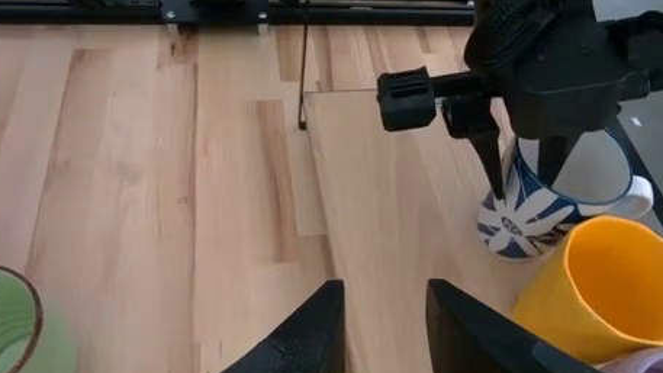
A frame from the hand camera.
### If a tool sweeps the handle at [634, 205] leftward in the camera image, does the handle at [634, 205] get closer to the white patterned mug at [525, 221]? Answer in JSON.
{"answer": "yes"}

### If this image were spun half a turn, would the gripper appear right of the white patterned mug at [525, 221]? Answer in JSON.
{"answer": "yes"}

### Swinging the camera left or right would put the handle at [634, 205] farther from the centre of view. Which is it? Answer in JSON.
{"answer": "left"}

